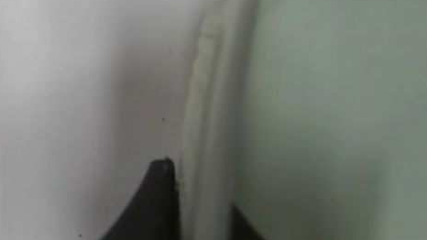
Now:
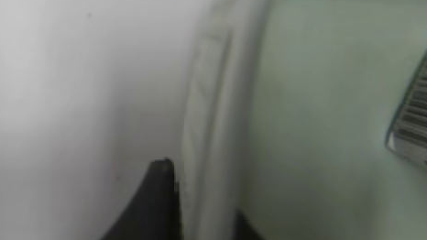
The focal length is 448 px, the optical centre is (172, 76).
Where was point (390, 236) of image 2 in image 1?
[420, 197]
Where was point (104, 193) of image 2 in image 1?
[151, 139]
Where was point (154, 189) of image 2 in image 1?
on the gripper
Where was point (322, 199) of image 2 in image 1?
[359, 157]
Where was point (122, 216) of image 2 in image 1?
on the gripper
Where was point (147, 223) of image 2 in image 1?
on the gripper
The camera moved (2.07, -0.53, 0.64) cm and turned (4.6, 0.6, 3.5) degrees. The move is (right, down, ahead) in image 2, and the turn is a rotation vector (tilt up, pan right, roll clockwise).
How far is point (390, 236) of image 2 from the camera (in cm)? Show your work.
Same point in image 1: (420, 197)
Lens distortion: small
With the camera's turn undone = (420, 197) rotated by (-4.6, -0.6, -3.5) degrees = (428, 220)
Parallax in x = 428 − 390 = 38 px
Pixels from centre = 428 − 172 = 256 px
Depth = (focal length × move right − pixels from centre × move ahead) ÷ parallax = (448 × 2.07 − 256 × 0.64) ÷ 38 = (927.36 − 163.84) ÷ 38 = 763.52 ÷ 38 = 20.1 cm
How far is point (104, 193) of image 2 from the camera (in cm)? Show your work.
Same point in image 1: (151, 139)
Lens distortion: small
With the camera's turn undone = (151, 139) rotated by (-4.6, -0.6, -3.5) degrees = (151, 178)
Parallax in x = 151 − 104 = 47 px
Pixels from centre = 151 − 172 = -21 px
Depth = (focal length × move right − pixels from centre × move ahead) ÷ parallax = (448 × 2.07 − (-21) × 0.64) ÷ 47 = (927.36 − (-13.44)) ÷ 47 = 940.8 ÷ 47 = 20.0 cm
